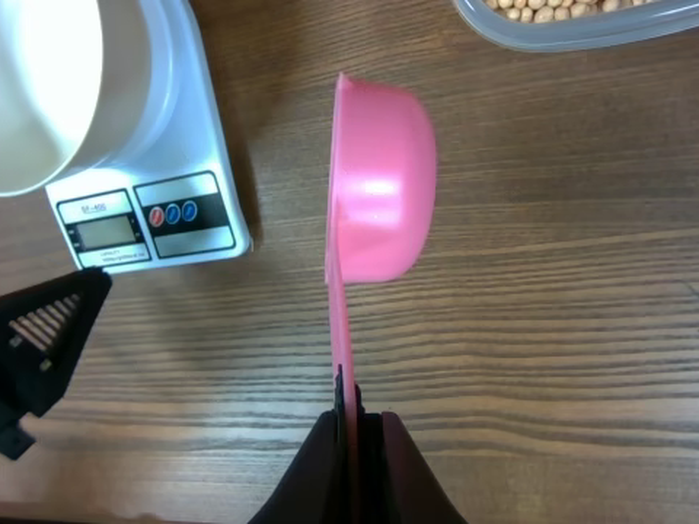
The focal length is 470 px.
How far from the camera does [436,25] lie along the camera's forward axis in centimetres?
27.3

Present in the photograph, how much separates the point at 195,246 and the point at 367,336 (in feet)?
0.453

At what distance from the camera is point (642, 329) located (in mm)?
279

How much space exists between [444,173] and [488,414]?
0.544ft

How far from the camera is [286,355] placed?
0.357 meters

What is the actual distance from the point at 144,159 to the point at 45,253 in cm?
15.4

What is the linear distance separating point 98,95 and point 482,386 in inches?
11.14

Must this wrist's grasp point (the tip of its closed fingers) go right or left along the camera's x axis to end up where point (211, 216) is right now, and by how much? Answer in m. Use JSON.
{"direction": "left", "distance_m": 0.096}

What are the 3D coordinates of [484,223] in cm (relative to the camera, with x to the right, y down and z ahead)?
(8.4, -2.4, 29.2)

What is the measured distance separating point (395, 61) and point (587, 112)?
11.5 cm

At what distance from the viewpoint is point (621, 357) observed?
0.287m

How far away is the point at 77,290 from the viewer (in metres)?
0.290

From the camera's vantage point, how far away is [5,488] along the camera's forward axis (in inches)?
19.56

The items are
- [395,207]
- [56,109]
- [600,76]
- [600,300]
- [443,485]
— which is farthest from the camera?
[443,485]

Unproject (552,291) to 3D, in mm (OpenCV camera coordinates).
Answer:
(126, 19, 289)

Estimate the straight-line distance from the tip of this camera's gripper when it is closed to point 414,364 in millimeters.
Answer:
240

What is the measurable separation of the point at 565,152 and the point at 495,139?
1.59 inches

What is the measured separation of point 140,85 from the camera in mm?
268

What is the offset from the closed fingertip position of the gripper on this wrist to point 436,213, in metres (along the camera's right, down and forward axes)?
(0.053, -0.066, 0.205)

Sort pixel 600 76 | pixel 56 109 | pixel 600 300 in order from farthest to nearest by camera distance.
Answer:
1. pixel 56 109
2. pixel 600 300
3. pixel 600 76

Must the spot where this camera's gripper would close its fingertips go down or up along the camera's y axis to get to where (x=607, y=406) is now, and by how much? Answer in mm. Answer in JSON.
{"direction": "down", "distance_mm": 58}

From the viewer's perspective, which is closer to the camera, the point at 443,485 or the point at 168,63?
the point at 168,63

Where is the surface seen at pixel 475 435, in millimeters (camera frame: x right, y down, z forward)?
(89, 122, 328)

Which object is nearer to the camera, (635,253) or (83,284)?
(635,253)

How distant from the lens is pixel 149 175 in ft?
1.074

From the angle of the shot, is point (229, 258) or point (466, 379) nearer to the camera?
point (466, 379)

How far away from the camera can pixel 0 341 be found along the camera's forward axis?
0.256 meters
